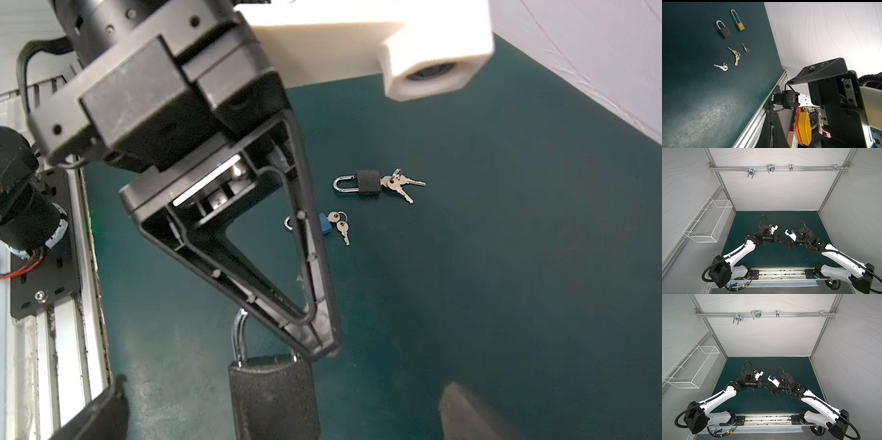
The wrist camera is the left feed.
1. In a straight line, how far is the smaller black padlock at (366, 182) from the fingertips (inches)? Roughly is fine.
Looks like 14 in.
